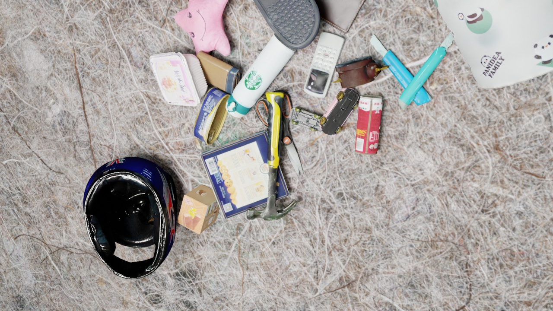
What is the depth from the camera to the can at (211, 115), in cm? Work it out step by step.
Opposite edges: (222, 90), (202, 140)
Actual size across the view: about 14.2 cm
Apparent size = sqrt((222 - 202)^2 + (140 - 90)^2) = 54 px
Focal length: about 400 px
Depth = focal length * actual size / apparent size = 400 * 14.2 / 54 = 105.2 cm
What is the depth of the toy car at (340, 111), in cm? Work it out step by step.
Opposite edges: (354, 89), (324, 133)
Actual size across the view: about 12.6 cm
Apparent size = sqrt((354 - 324)^2 + (133 - 89)^2) = 53 px
Depth = focal length * actual size / apparent size = 400 * 12.6 / 53 = 95.1 cm
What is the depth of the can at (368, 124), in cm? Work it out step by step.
Opposite edges: (371, 95), (366, 153)
Actual size across the view: about 13.6 cm
Apparent size = sqrt((371 - 366)^2 + (153 - 95)^2) = 58 px
Depth = focal length * actual size / apparent size = 400 * 13.6 / 58 = 93.8 cm
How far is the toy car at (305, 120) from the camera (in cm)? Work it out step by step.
Opposite edges: (289, 115), (320, 125)
Actual size across the view: about 8.1 cm
Apparent size = sqrt((320 - 289)^2 + (125 - 115)^2) = 33 px
Depth = focal length * actual size / apparent size = 400 * 8.1 / 33 = 98.2 cm
